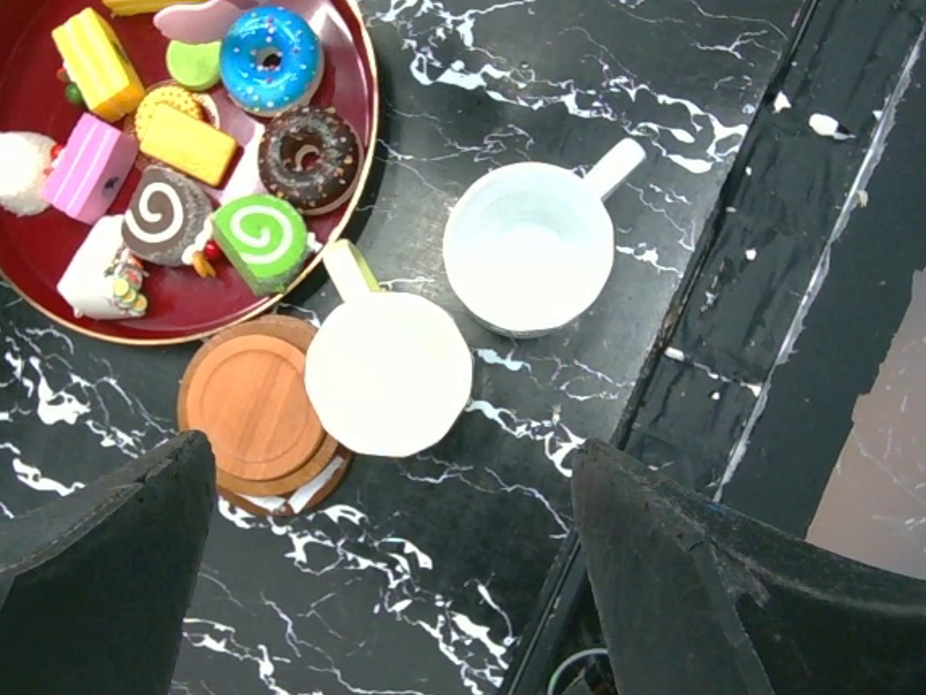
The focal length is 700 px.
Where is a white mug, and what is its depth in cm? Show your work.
Pixel: (530, 223)
Edges: (534, 164), (569, 322)
Apparent span = √((569 - 534)² + (322 - 164)²) = 162 px
True span ≈ 8.4 cm
Distance = focal length × true span / apparent span = 700 × 8.4 / 162 = 36.3 cm
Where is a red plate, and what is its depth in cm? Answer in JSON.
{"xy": [12, 99], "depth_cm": 50.0}
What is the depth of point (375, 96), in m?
0.44
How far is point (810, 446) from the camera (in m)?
0.42
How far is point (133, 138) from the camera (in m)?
0.47
